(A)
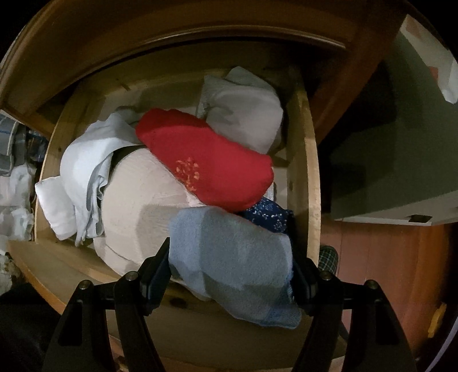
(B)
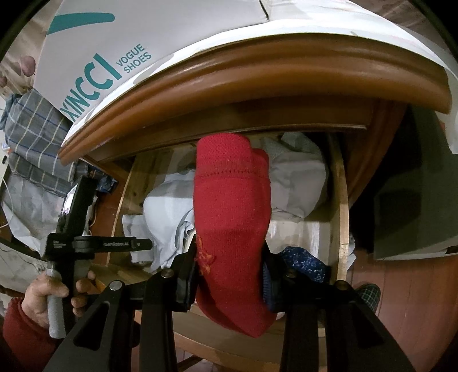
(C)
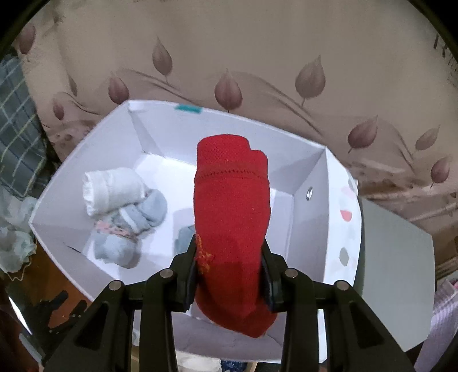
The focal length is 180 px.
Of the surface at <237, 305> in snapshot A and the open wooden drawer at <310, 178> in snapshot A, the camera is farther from the open wooden drawer at <310, 178> in snapshot A.
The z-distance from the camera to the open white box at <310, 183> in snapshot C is 21 centimeters.
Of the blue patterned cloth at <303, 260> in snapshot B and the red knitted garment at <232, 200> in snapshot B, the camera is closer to the red knitted garment.
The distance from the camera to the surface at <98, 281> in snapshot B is 17 centimeters.
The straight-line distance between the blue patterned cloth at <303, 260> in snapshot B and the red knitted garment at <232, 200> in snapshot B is 15 centimeters.
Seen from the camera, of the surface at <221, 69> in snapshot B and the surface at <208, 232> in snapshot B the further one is the surface at <208, 232> in snapshot B.
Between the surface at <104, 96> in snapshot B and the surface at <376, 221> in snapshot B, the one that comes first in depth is the surface at <104, 96> in snapshot B.
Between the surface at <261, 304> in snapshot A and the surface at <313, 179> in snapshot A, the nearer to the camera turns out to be the surface at <261, 304> in snapshot A.
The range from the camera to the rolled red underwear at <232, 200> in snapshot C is 9 centimeters.
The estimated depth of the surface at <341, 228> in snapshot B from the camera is 15 centimeters.
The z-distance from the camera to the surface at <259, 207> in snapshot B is 9 centimeters.
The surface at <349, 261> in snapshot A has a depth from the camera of 39 centimeters.
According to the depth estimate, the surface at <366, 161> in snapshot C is 32 centimeters from the camera.
